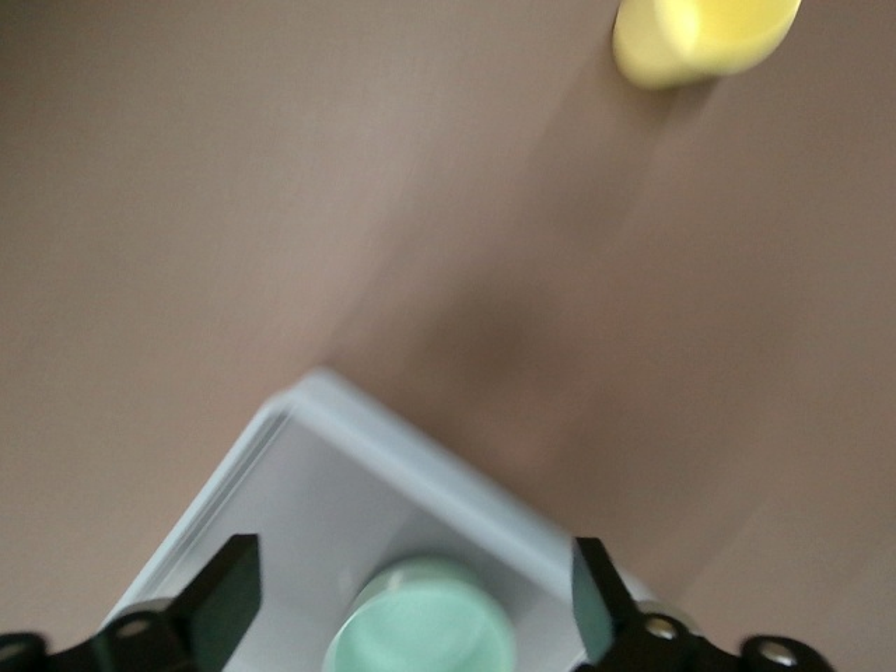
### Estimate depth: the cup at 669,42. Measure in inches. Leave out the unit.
10.4

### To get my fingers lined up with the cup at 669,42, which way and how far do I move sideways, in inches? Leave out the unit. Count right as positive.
4.6

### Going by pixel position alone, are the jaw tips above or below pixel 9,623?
above

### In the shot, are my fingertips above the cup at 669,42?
no

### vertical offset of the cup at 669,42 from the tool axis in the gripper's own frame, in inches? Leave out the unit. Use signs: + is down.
-7.9

